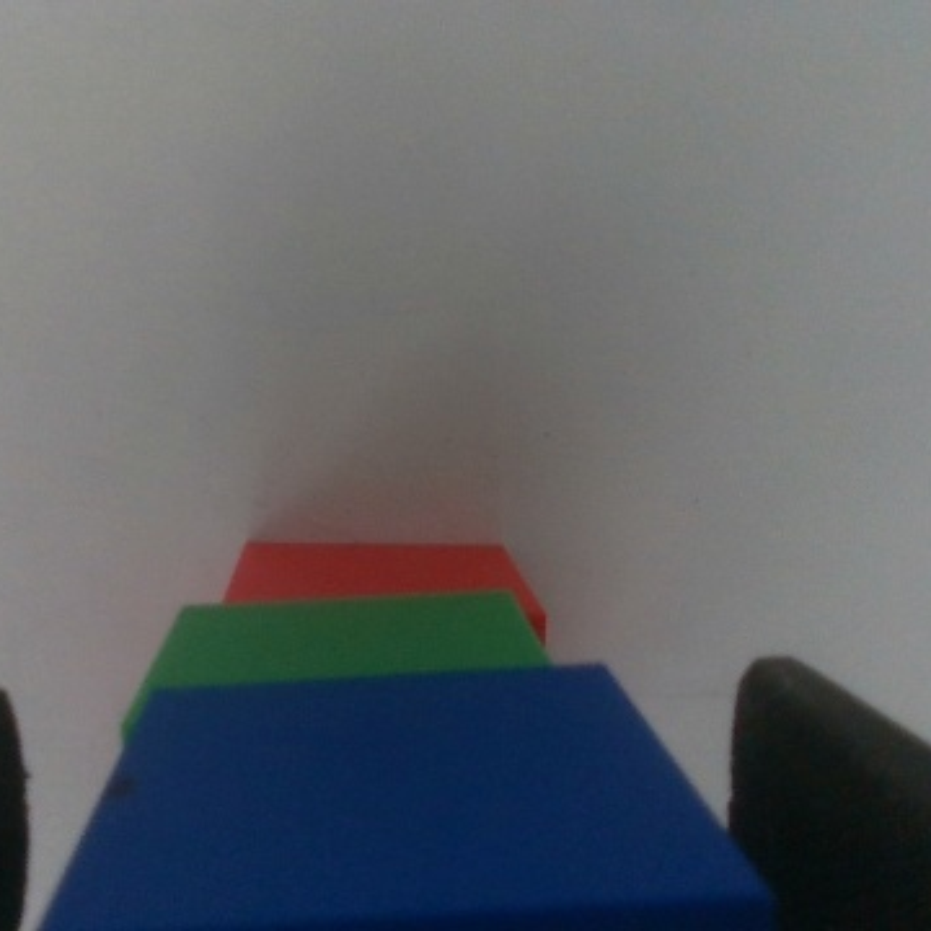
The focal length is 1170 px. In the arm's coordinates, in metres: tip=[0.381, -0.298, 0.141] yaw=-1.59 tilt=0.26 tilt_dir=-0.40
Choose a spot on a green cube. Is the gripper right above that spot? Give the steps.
Green cube: pixel (288, 642)
Going straight down, the gripper lands at: (392, 770)
Offset right in the image ~ -0.009 m
Offset up in the image ~ 0.001 m
Image right, in the arm's axes = (cos(yaw), sin(yaw)) = (cos(-1.59), sin(-1.59)) = (-0.019, -1.000)
Image up, in the arm's axes = (-sin(yaw), cos(yaw)) = (1.000, -0.019)
Move = offset right * image right + offset up * image up = -0.009 * (-0.019, -1.000) + 0.001 * (1.000, -0.019) = (0.001, 0.009) m
Goal = tip + move = (0.381, -0.298) + (0.001, 0.009) = (0.382, -0.289) m
Distance to move = sqrt(0.001**2 + 0.009**2) = 0.009 m
Lined up (within 0.02 m)? 0.009 < 0.02, so yes
